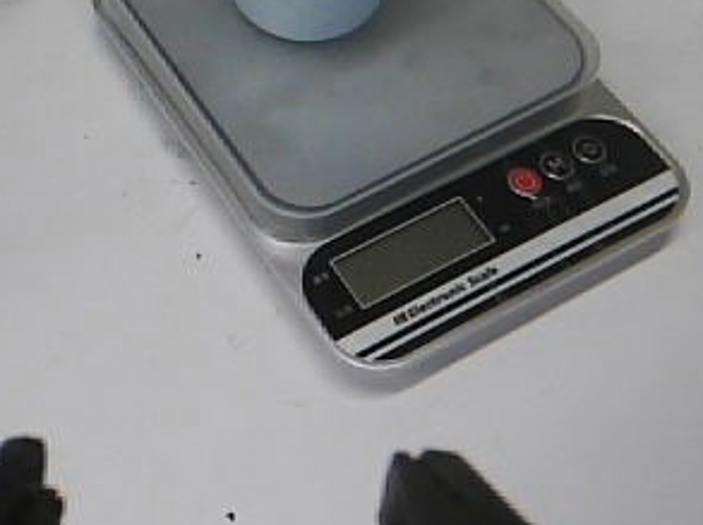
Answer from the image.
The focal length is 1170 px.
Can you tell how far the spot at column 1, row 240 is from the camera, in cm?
41.0 centimeters.
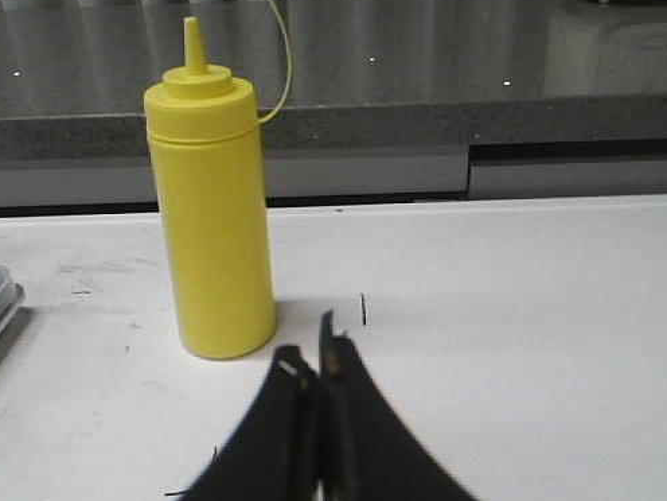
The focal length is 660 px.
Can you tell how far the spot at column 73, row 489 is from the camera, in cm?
33.2 centimeters.
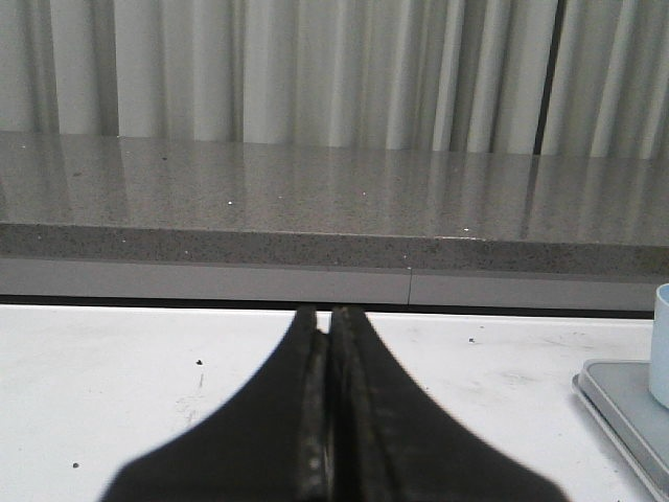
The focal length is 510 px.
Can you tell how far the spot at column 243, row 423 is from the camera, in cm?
7.1 centimeters.
